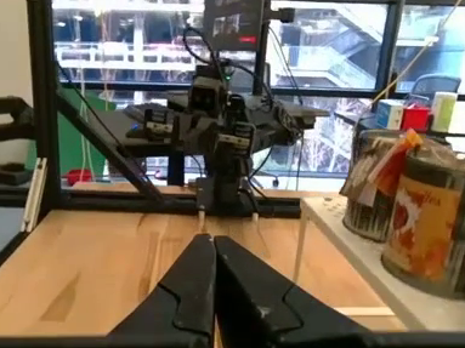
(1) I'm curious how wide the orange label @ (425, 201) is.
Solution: Approximately 3.9 cm.
